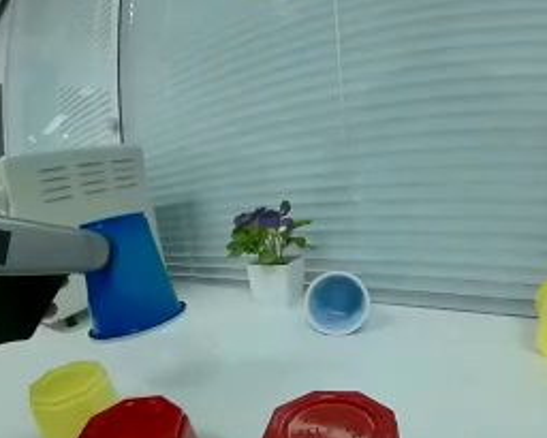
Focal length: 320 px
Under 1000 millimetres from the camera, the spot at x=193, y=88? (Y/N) Y
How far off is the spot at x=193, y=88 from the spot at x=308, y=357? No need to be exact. about 551 millimetres
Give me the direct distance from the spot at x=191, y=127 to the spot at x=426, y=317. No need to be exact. about 547 millimetres
